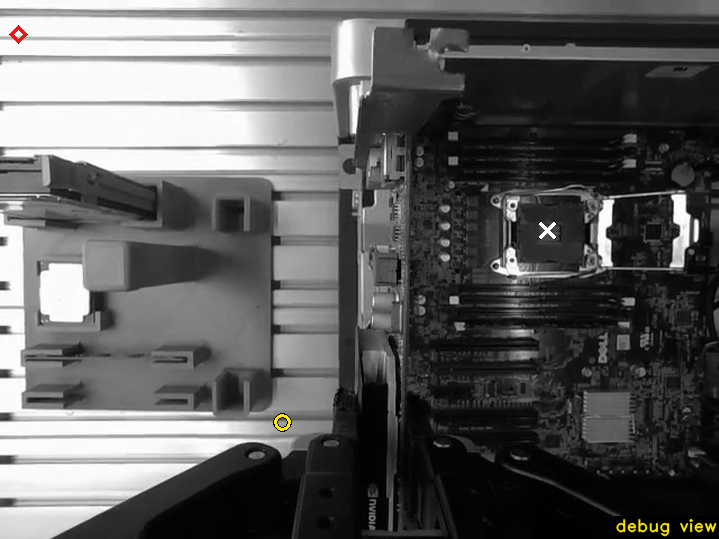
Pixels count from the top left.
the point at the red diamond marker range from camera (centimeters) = 39.0
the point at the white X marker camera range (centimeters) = 37.7
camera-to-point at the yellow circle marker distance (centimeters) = 40.2
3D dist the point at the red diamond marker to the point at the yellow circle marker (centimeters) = 42.0
